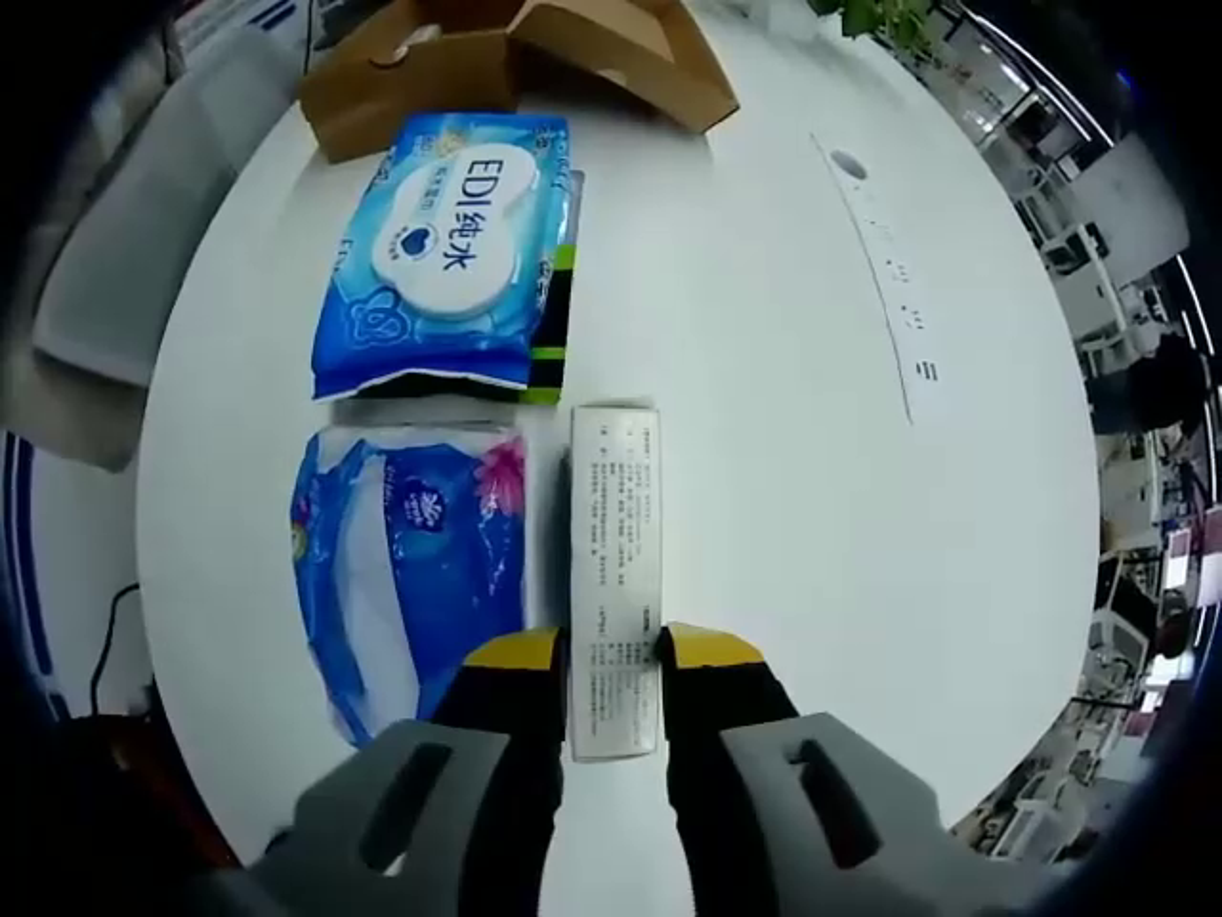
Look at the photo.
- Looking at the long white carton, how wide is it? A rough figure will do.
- approx. 27 millimetres
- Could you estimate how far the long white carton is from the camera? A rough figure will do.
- approx. 128 millimetres
